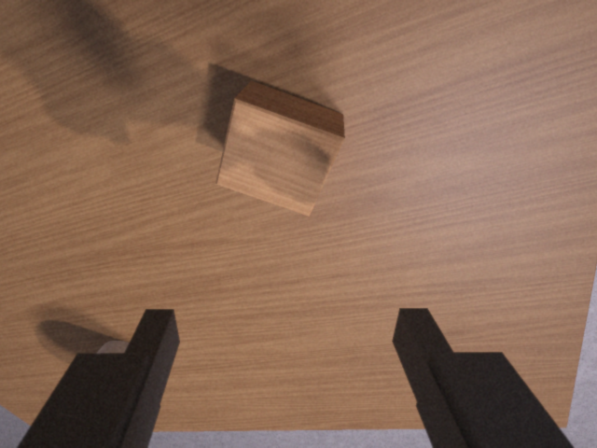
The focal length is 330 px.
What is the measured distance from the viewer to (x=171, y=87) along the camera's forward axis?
0.19m

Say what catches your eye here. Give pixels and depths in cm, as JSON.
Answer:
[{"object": "block", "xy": [279, 147], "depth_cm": 16.1}]

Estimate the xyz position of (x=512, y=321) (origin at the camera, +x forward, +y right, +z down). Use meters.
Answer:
(0.269, 0.163, 0.075)

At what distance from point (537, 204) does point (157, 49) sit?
9.39 inches

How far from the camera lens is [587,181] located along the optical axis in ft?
0.66

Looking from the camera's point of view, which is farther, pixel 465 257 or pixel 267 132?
pixel 465 257

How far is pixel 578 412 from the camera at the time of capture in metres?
1.91

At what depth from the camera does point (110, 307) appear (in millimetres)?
310

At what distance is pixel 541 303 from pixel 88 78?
1.118ft

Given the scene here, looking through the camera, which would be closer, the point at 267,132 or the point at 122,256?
the point at 267,132

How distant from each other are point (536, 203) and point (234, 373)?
0.31m

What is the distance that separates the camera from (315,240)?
9.49 inches

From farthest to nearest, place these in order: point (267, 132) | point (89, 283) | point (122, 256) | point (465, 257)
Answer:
1. point (89, 283)
2. point (122, 256)
3. point (465, 257)
4. point (267, 132)

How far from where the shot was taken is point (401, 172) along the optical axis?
20.6cm

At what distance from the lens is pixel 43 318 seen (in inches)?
13.10

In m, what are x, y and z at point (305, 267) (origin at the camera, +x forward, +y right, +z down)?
(0.257, 0.004, 0.033)

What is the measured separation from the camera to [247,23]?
0.17m

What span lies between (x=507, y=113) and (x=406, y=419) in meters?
0.33
